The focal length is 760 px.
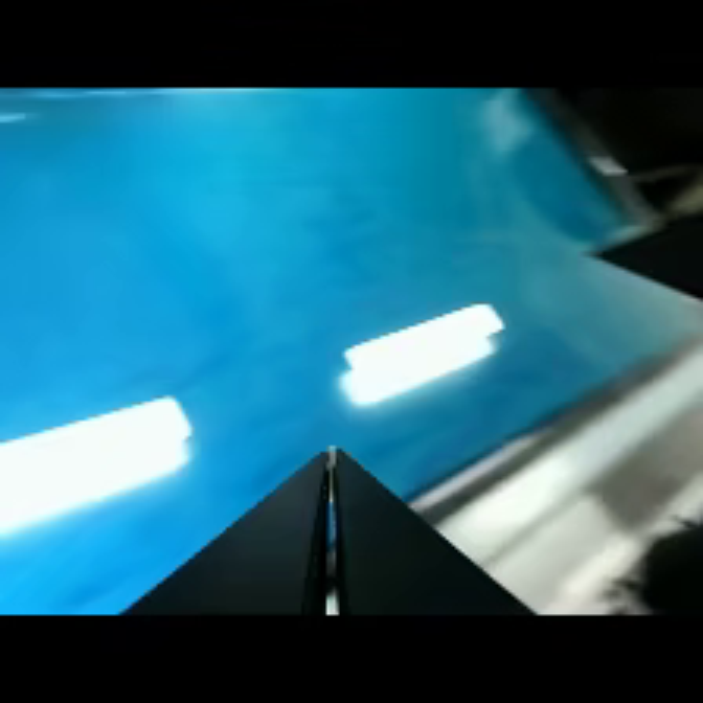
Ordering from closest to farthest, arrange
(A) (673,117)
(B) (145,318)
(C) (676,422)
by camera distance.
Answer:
(B) (145,318), (C) (676,422), (A) (673,117)

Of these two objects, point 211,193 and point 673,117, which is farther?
point 673,117

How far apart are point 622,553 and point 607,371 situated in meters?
0.239

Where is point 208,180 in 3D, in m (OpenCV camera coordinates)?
(-0.089, -0.136, 0.562)

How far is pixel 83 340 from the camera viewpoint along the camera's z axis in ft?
1.438

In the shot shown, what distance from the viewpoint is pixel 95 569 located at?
38.0 cm

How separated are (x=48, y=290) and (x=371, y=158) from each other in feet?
1.199

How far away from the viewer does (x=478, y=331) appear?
0.678 meters

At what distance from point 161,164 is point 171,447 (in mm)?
220

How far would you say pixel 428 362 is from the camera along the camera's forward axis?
61.5 cm

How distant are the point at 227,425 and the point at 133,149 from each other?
215 millimetres

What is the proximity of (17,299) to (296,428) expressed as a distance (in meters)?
0.189

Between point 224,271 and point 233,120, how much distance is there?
15.7 cm

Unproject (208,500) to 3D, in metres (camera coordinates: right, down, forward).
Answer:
(-0.069, 0.080, 0.436)

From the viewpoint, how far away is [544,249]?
81.8cm

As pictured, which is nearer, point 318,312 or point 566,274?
point 318,312

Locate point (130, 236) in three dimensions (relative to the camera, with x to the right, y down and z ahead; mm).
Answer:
(-130, -83, 495)

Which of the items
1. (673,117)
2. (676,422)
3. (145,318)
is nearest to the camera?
(145,318)

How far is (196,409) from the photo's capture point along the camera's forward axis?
18.15 inches

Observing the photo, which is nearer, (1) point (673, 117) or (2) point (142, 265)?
(2) point (142, 265)

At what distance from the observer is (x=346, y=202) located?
25.56 inches

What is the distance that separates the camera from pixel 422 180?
73.7cm

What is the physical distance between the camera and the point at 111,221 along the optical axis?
0.491 metres
